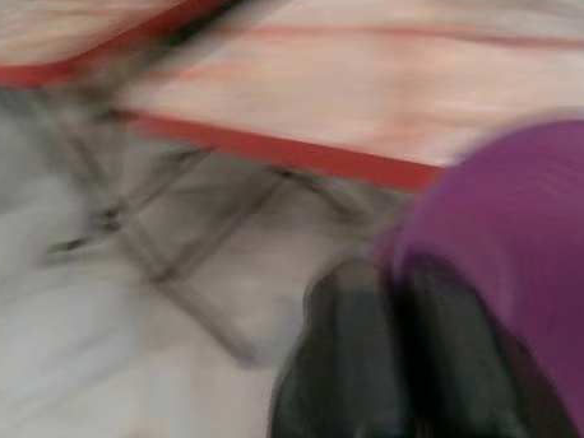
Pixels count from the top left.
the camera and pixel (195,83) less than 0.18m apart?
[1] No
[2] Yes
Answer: 1
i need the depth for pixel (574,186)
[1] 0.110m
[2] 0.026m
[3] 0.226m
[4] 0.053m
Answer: 1
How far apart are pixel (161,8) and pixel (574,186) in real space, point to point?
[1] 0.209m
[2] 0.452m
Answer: 2
